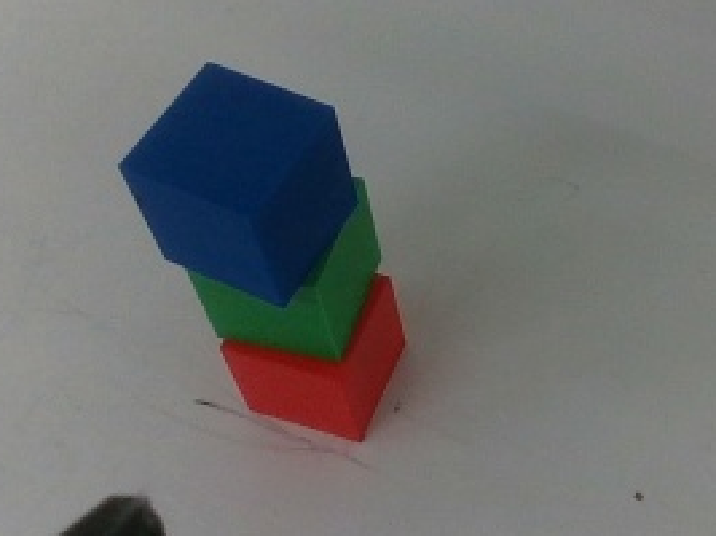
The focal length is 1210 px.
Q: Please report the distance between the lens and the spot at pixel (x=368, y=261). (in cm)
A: 44.5
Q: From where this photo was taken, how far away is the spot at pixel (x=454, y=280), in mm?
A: 521
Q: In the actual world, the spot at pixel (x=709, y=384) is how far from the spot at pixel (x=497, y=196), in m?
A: 0.131
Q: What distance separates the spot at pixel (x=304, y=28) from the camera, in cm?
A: 62.9
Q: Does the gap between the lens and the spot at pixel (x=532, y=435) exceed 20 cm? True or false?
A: true
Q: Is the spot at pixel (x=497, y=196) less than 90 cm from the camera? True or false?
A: true
